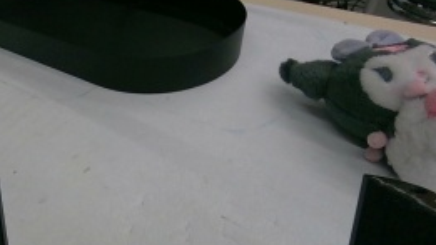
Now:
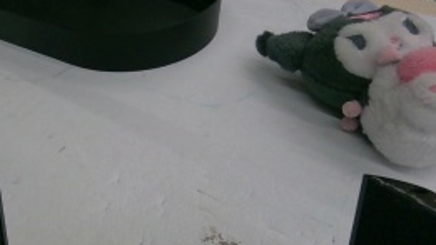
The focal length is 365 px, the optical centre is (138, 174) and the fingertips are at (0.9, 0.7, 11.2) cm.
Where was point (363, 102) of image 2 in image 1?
[389, 134]
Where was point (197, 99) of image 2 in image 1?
[221, 123]
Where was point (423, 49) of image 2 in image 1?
out of view
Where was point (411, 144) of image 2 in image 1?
out of view
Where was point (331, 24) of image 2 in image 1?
[356, 55]
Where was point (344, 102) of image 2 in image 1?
[370, 132]
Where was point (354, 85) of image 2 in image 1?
[380, 117]
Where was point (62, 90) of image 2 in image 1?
[88, 110]
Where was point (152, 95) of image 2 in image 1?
[176, 118]
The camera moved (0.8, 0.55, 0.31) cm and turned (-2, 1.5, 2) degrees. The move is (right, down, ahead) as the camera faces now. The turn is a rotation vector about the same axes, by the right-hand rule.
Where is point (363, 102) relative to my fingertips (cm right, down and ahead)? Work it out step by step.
In image 1: (389, 134)
Lens distortion: small
Without the rotation = (389, 134) rotated by (2, -1.5, -2) degrees = (375, 113)
Parallax in x = 375 - 363 = 12 px
Pixels from centre = 375 - 138 = 237 px
Depth = (focal length * move right - pixels from centre * move ahead) / parallax = (365 * 0.8 - 237 * 0.31) / 12 = (292 - 73.47) / 12 = 218.53 / 12 = 18.2 cm
Right of the camera: about 11.4 cm
Down from the camera: about -3.6 cm
Offset = (right, down, depth) - fingertips = (11.4, -3.6, 18.2) - (0.9, 0.7, 11.2) = (10.5, -4.3, 7.0) cm
Would the fingertips close on that exact spot? no
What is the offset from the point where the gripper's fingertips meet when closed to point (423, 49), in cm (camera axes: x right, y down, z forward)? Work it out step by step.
In image 1: out of view, so can't triangulate
Estimated depth: about 16.9 cm
Right of the camera: about 13.4 cm
Down from the camera: about -5.9 cm
Offset = (right, down, depth) - fingertips = (13.4, -5.9, 16.9) - (0.9, 0.7, 11.2) = (12.5, -6.6, 5.7) cm
Would the fingertips close on that exact spot? no
